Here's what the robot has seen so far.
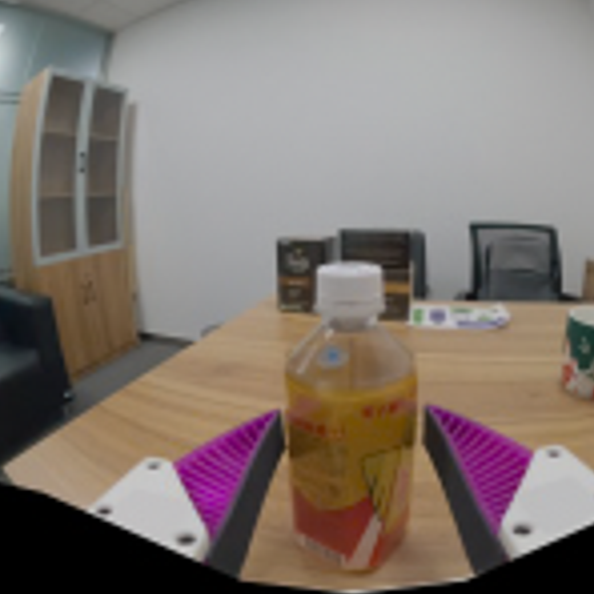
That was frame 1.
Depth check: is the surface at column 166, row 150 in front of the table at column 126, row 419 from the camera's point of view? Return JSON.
{"result": false}

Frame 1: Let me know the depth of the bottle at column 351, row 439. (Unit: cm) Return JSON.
{"result_cm": 14.1}

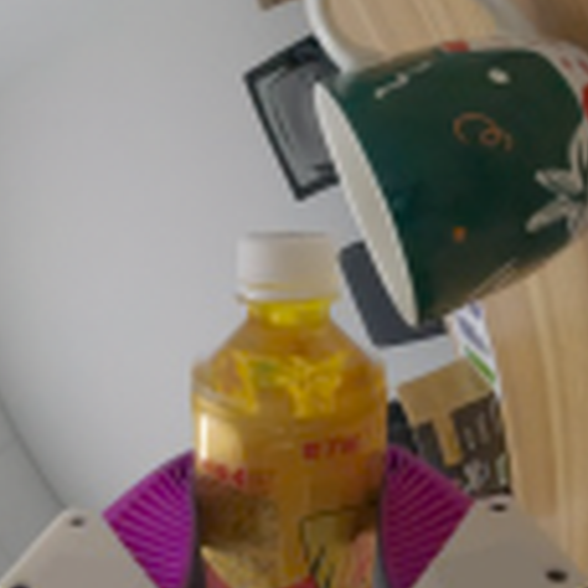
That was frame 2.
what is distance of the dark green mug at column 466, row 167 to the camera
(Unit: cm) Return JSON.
{"result_cm": 10.1}

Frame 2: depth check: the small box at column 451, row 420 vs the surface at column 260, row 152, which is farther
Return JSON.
{"result": "surface at column 260, row 152"}

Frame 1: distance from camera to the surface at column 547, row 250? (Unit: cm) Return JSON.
{"result_cm": 121.4}

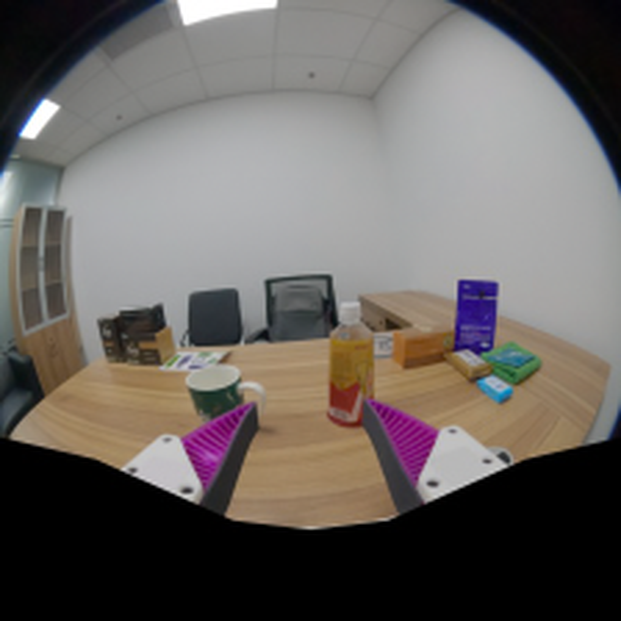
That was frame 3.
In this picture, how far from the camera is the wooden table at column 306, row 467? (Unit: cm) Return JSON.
{"result_cm": 26.6}

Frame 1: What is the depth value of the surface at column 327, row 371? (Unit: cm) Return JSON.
{"result_cm": 14.4}

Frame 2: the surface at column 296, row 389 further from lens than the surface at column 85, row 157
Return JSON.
{"result": false}

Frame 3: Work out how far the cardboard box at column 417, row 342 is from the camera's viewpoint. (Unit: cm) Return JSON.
{"result_cm": 50.7}

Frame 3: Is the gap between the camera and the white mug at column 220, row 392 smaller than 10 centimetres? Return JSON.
{"result": false}

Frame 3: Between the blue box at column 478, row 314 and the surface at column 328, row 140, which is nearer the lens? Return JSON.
{"result": "blue box at column 478, row 314"}

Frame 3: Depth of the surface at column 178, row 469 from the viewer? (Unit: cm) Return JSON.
{"result_cm": 6.3}

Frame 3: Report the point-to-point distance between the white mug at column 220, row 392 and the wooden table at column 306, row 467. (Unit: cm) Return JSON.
{"result_cm": 15.3}

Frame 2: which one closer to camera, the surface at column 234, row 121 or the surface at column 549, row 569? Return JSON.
{"result": "surface at column 549, row 569"}

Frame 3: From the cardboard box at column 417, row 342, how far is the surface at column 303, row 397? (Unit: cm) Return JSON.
{"result_cm": 27.8}

